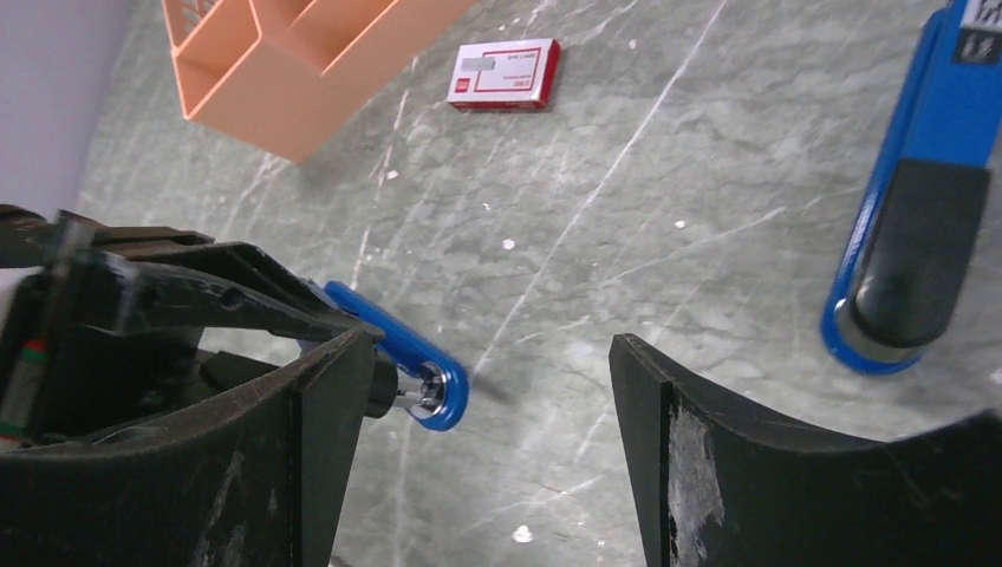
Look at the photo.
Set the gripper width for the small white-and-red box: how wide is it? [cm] 4.3
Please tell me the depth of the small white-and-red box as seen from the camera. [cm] 31.2
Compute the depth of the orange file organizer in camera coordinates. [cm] 33.8
